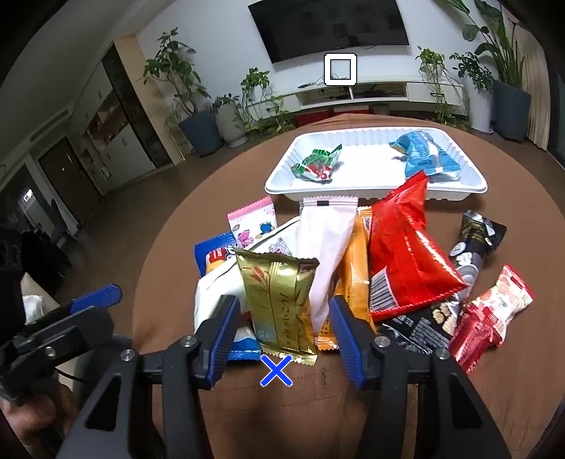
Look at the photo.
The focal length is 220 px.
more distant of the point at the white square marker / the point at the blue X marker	The point at the white square marker.
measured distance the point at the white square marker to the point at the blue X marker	212.8 cm.
